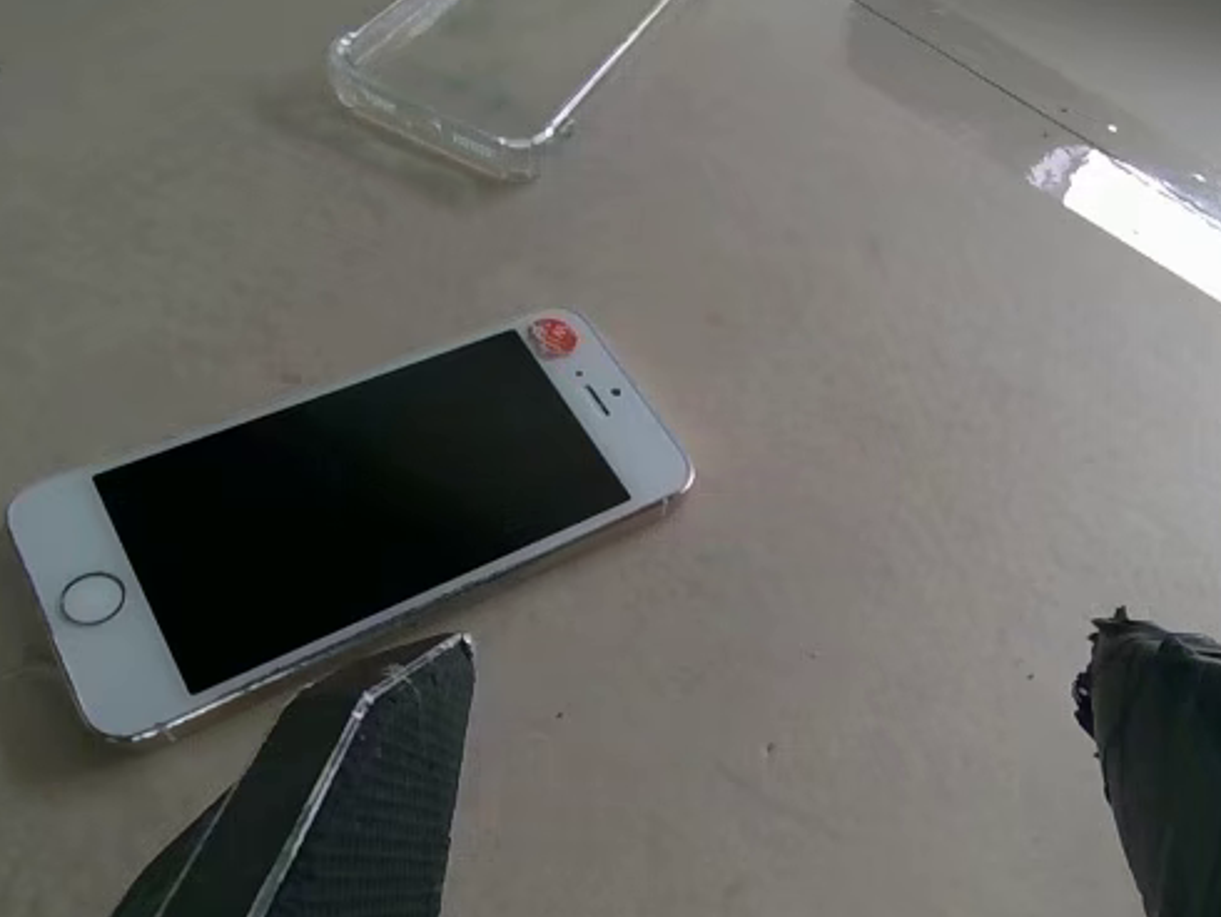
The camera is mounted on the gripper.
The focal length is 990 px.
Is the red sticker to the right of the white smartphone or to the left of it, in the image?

right

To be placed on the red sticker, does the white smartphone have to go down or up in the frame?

up

